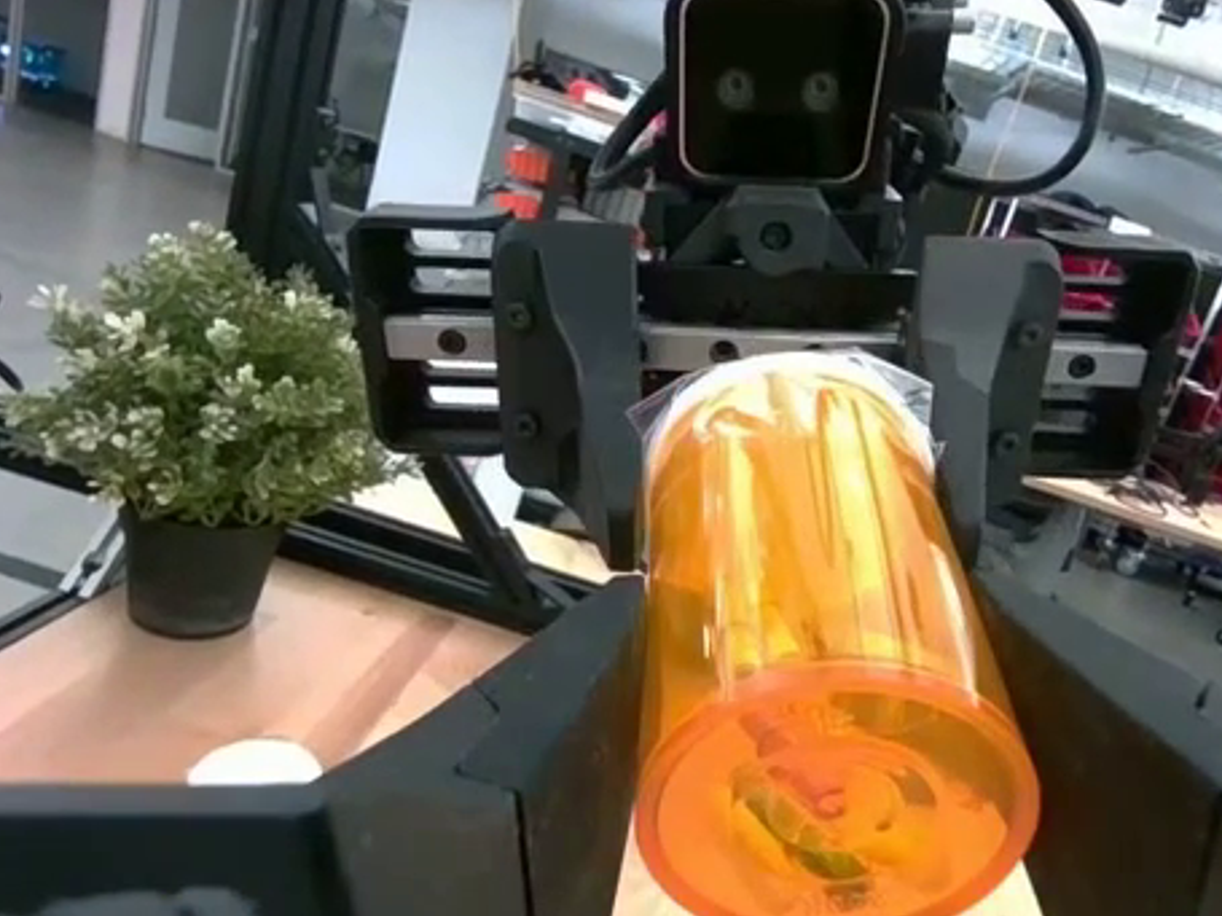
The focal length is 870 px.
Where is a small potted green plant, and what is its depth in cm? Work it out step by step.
Position in the image: (205, 415)
Endpoints: (108, 268), (281, 530)
Span in the image = sqrt((281 - 108)^2 + (530 - 268)^2) = 314 px
Physical span: about 15.4 cm
Depth = focal length * physical span / span in the image = 870 * 15.4 / 314 = 42.7 cm
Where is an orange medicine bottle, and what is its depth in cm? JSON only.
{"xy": [836, 788], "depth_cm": 8.5}
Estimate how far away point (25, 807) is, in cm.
3.5
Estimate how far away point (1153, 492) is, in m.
2.609
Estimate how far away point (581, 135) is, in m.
2.522
